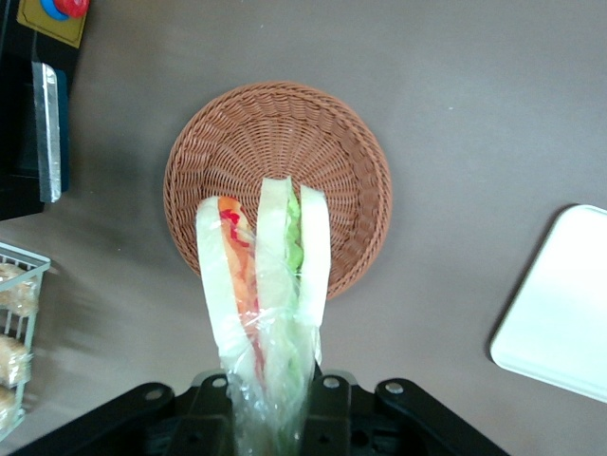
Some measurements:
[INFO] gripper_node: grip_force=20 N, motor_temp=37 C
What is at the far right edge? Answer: It is a flat white rectangular object with rounded corners.
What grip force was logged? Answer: The logged grip force was 20 N.
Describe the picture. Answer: A black gripper holds a sandwich in clear wrap over a round woven basket, with a white rectangular object on the right and a rack of wrapped items and a dark box on the left.
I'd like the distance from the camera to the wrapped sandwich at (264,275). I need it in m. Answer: Approximately 0.134 meters.
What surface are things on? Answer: They are on a plain, smooth grey surface.
